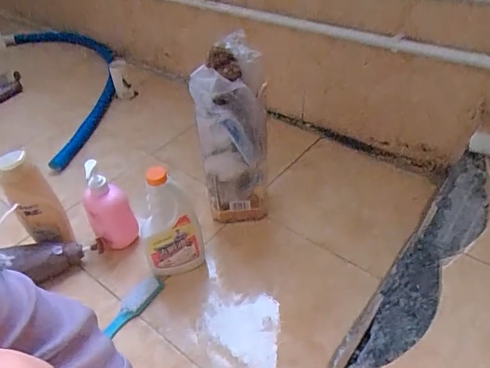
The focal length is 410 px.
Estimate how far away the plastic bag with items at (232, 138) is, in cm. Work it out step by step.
Opposite edges: (221, 37), (254, 220)
Actual size ≈ 33.5 cm
Apparent size = √((254 − 221)² + (220 − 37)²) = 186 px
Depth = focal length × actual size / apparent size = 410 × 33.5 / 186 = 73.8 cm
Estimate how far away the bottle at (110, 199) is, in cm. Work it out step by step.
Opposite edges: (90, 159), (122, 249)
Actual size ≈ 16.9 cm
Apparent size = √((122 − 90)² + (249 − 159)²) = 96 px
Depth = focal length × actual size / apparent size = 410 × 16.9 / 96 = 72.2 cm
